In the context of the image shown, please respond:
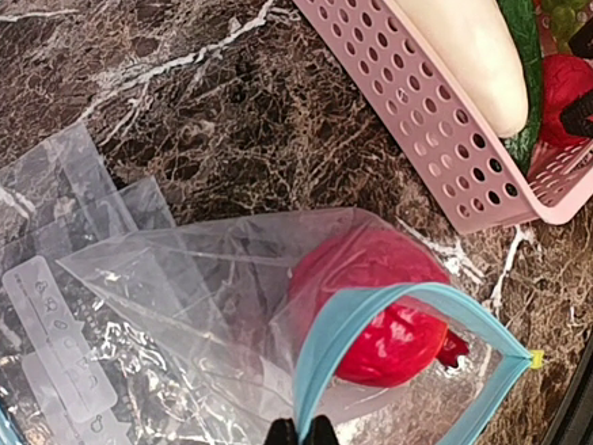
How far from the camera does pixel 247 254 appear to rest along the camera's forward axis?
0.819 feet

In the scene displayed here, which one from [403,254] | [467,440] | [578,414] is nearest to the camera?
[467,440]

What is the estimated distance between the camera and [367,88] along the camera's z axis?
0.275 m

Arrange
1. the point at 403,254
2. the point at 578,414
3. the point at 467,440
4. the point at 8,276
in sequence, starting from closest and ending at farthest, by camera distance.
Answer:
the point at 467,440
the point at 403,254
the point at 8,276
the point at 578,414

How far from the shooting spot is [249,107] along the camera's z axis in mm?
269

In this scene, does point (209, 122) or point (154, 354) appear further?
point (209, 122)

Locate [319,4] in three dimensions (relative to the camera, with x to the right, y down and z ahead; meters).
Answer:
(0.014, -0.133, 0.264)

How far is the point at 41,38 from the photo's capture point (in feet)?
0.806

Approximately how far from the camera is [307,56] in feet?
0.939

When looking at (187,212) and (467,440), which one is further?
(187,212)

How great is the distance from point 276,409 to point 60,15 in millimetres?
270

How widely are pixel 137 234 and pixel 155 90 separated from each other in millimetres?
86

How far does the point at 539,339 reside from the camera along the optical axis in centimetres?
28.3

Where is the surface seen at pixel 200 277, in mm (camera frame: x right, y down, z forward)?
(-50, 29, 240)

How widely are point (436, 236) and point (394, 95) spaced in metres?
0.090

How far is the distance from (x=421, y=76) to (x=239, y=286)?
0.145 m

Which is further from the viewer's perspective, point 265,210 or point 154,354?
point 265,210

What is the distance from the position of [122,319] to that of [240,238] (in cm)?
7.7

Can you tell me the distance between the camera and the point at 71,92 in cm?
24.4

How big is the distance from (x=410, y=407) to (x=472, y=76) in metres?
0.185

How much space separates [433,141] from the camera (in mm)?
249

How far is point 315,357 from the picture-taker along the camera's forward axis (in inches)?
3.80

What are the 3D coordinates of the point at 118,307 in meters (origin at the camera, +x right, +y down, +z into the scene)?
(-0.091, 0.045, 0.226)
